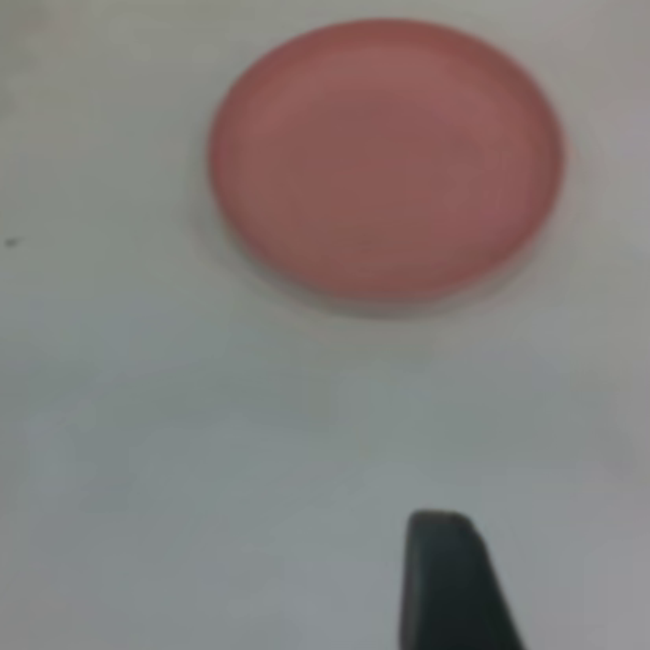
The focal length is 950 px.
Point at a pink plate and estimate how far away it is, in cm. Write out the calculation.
Position in the image: (384, 153)
Endpoints: (211, 161), (562, 161)
Size in the image = 562 − 211 = 351 px
Actual size ≈ 19.8 cm
Distance from the camera = focal length × actual size ÷ size in the image = 950 × 19.8 ÷ 351 = 53.6 cm
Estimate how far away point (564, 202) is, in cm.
54.3
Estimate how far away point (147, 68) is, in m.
0.63
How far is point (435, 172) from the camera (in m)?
0.56
